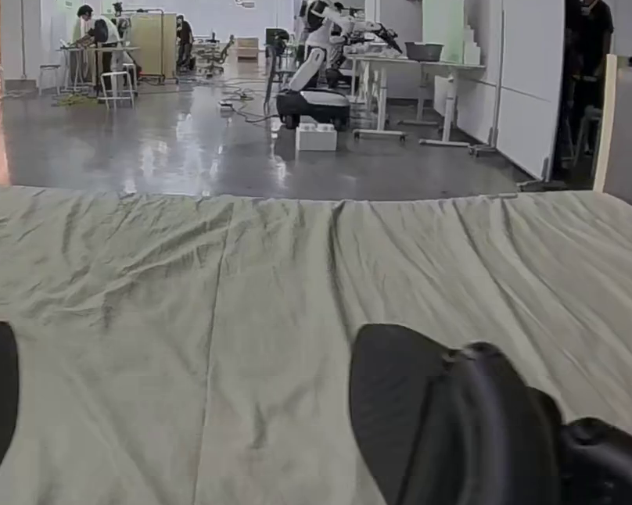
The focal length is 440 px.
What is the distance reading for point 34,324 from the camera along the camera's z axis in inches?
19.58

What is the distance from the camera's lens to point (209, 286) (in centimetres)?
65.9

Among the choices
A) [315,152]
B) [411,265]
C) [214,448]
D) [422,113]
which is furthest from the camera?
[422,113]

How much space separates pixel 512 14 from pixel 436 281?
3.080 m

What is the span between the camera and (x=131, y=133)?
3.891 m

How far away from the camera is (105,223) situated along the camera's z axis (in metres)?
0.809

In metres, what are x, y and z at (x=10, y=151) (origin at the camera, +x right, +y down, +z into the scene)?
(-2.568, -0.759, 3.086)

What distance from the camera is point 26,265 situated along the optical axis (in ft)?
2.017

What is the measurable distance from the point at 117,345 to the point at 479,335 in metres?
0.469

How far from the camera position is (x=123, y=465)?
359mm

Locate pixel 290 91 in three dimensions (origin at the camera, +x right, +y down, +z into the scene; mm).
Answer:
(-206, -1506, 4019)

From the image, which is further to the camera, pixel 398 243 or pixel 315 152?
pixel 315 152

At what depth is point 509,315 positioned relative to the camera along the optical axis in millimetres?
651

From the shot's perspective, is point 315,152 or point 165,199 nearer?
point 165,199

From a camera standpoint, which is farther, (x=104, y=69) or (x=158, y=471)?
(x=104, y=69)

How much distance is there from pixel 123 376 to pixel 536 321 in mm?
562

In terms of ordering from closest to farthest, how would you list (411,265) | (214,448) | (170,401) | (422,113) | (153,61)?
(214,448) → (170,401) → (411,265) → (422,113) → (153,61)

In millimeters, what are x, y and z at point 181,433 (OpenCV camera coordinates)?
(-118, 183, 410)

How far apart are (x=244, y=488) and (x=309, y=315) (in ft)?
0.947

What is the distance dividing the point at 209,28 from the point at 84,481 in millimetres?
7325

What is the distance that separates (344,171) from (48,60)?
17.601ft

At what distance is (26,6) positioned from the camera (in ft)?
16.373

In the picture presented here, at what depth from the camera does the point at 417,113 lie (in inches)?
198.25
